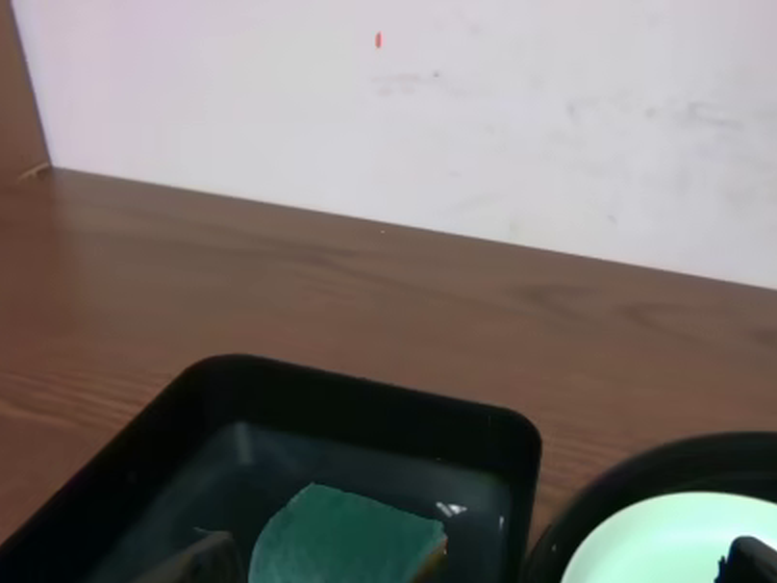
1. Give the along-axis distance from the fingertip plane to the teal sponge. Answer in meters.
Approx. 0.12 metres.
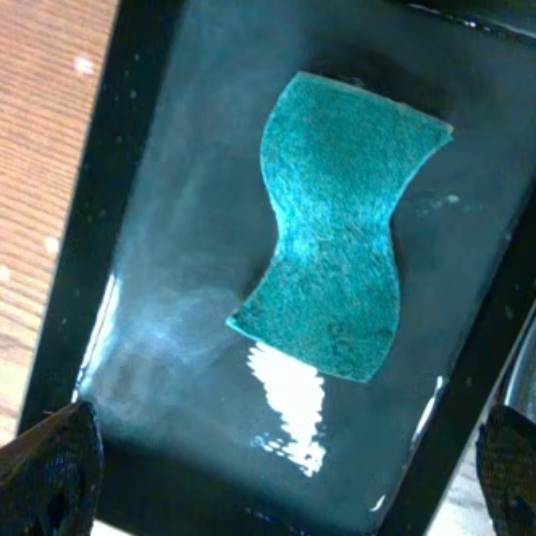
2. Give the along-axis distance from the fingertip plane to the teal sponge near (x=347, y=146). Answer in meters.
Approx. 0.13 metres.
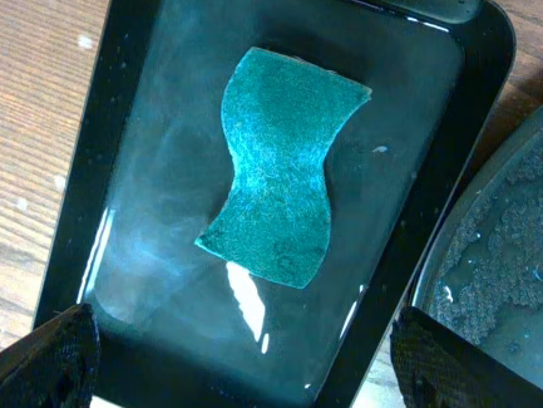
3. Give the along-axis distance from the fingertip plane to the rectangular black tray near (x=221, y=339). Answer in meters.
Approx. 0.13 metres.
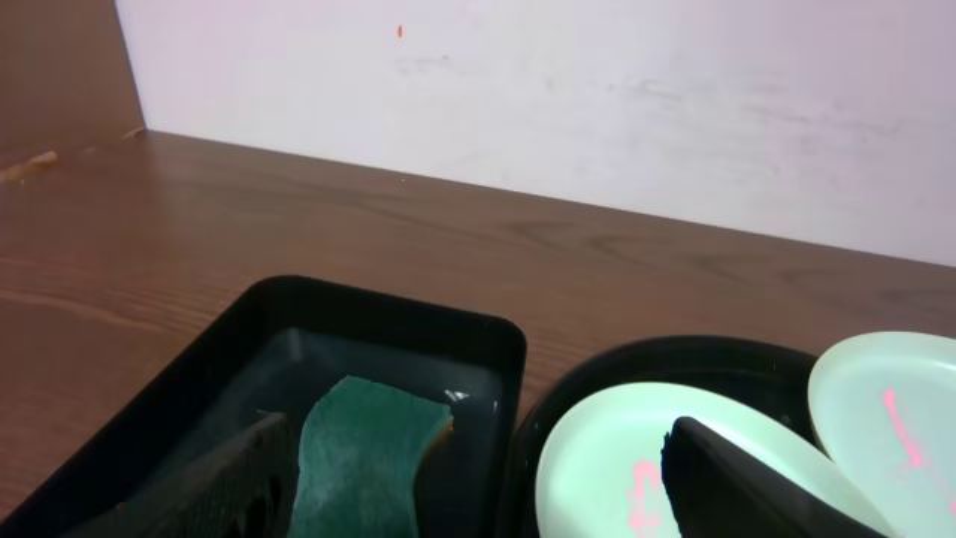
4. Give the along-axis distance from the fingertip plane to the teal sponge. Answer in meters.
Approx. 0.12 metres.
